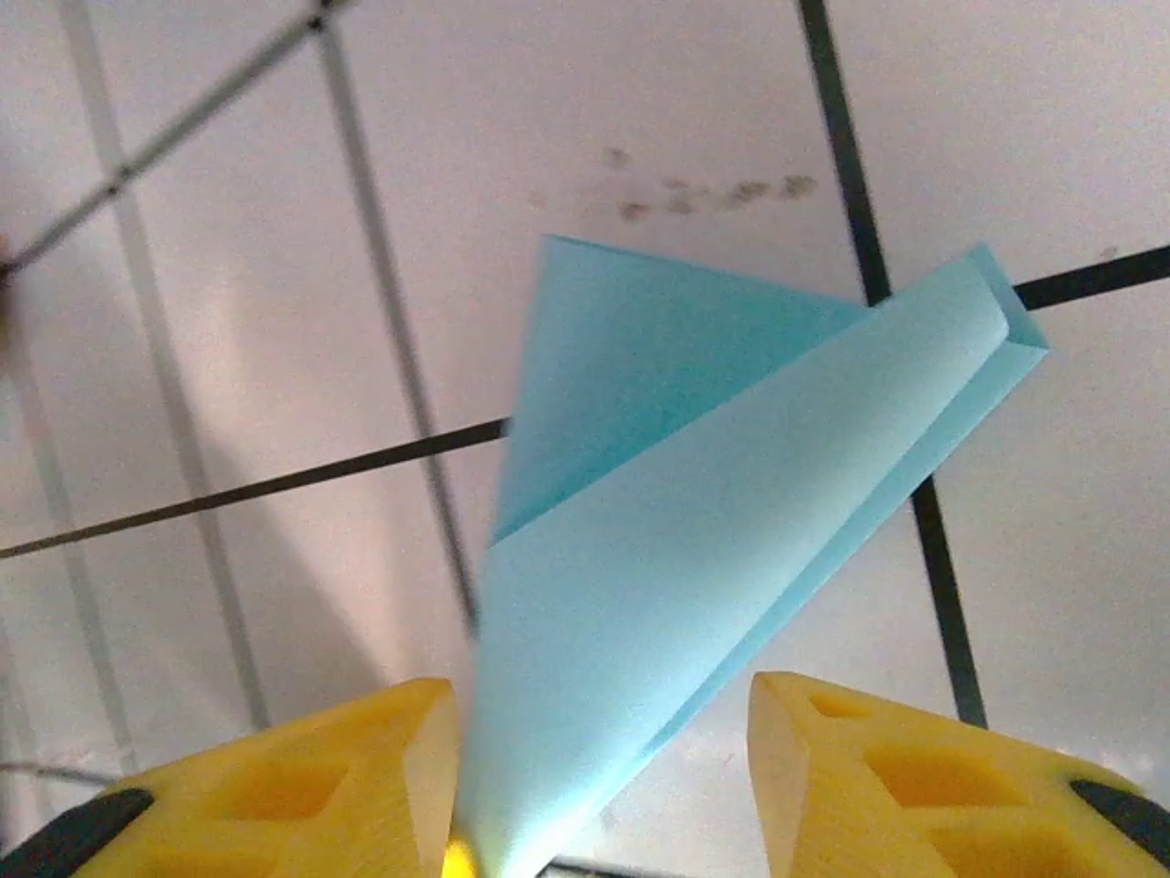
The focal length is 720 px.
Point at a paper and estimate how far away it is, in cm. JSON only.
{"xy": [688, 403], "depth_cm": 12.6}
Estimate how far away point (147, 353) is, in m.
0.22
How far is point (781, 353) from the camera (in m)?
0.12
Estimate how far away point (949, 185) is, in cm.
10.2
